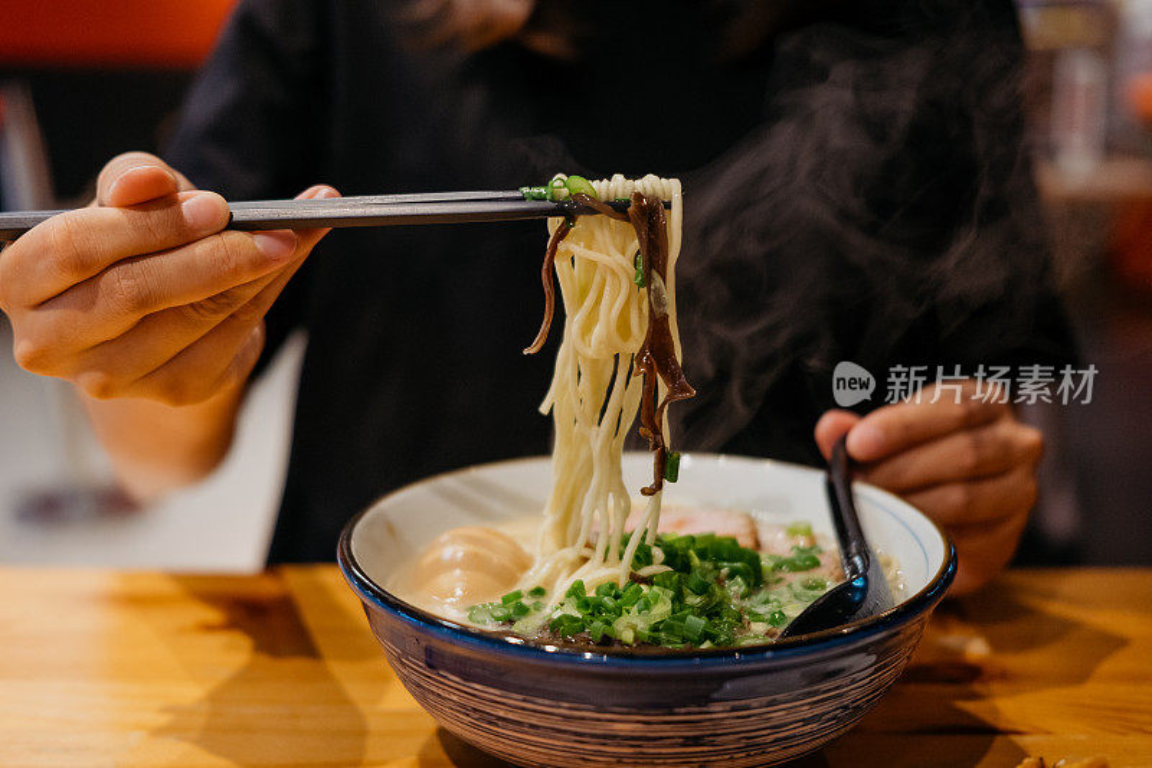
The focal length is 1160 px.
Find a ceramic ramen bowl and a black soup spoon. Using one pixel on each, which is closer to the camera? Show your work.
Ceramic ramen bowl: at (624, 683), depth ≈ 35.3 cm
Black soup spoon: at (851, 558), depth ≈ 45.6 cm
Comparison: 35.3 < 45.6
Closer to the camera: ceramic ramen bowl
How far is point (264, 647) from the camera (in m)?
0.51
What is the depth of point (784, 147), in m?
0.61
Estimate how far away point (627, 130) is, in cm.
65.9
